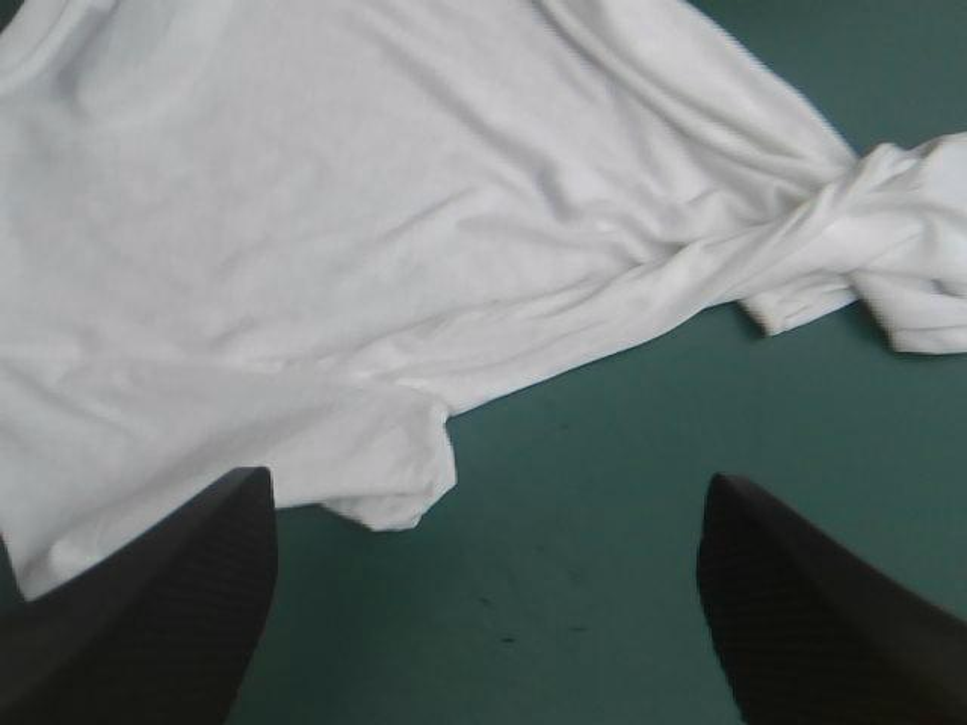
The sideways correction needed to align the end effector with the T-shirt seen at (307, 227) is 8.5 centimeters to the left.
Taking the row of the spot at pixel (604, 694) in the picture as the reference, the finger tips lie above it.
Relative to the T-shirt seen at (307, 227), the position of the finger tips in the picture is lower.
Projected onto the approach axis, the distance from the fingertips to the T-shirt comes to 24.5 centimeters.
